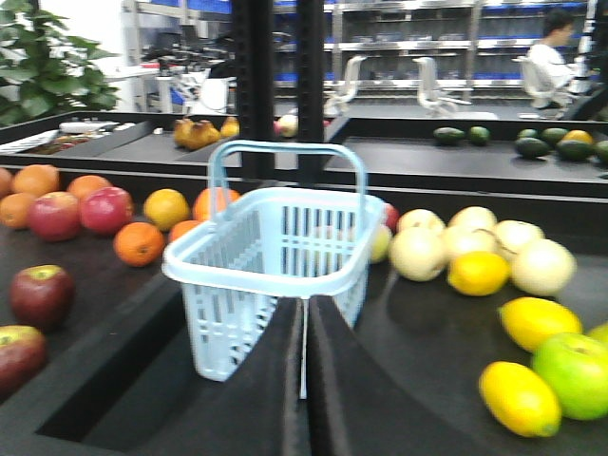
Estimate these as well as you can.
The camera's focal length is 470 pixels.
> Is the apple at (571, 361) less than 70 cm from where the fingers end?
yep
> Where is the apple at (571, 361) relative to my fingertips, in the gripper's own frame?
right 25.8 cm / down 22.0 cm / forward 26.3 cm
